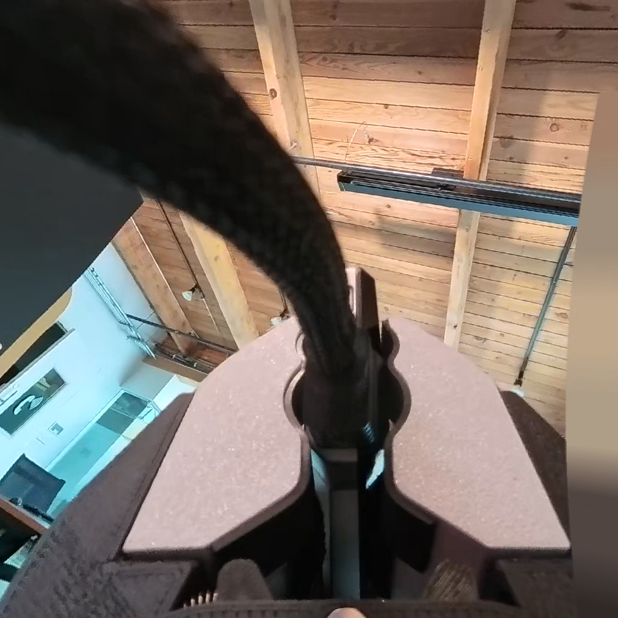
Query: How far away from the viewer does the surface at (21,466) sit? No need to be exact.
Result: 282 cm
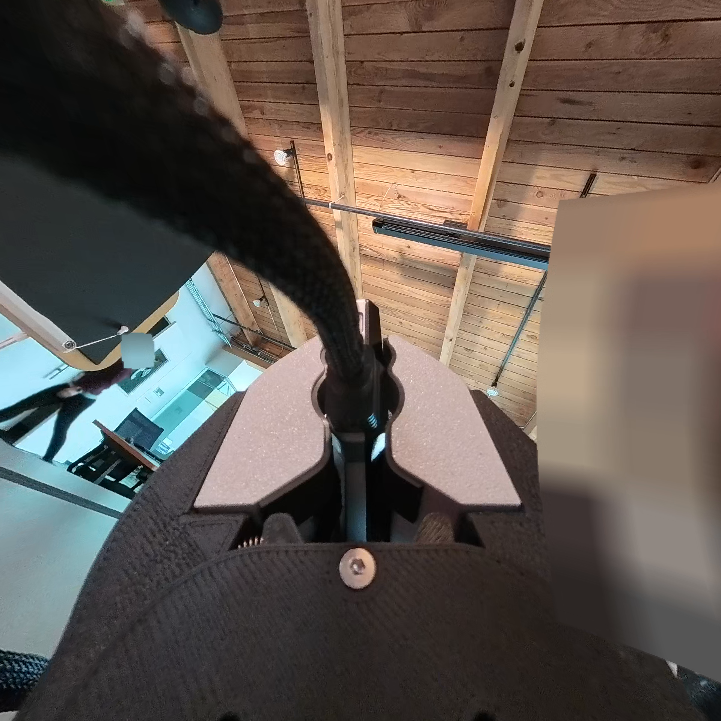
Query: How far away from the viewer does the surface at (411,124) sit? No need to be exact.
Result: 226 cm
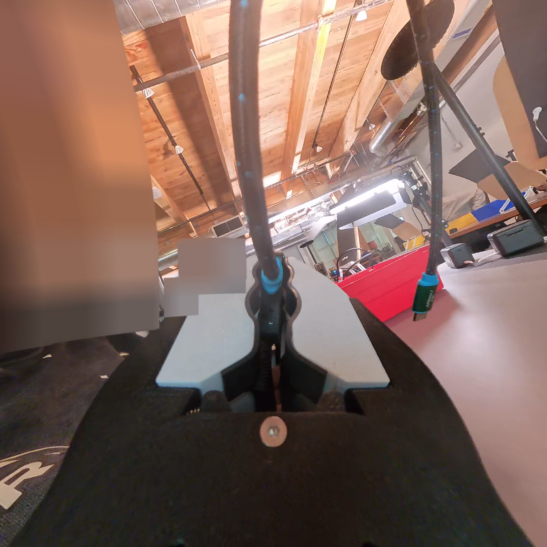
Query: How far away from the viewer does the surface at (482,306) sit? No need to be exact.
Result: 34 cm
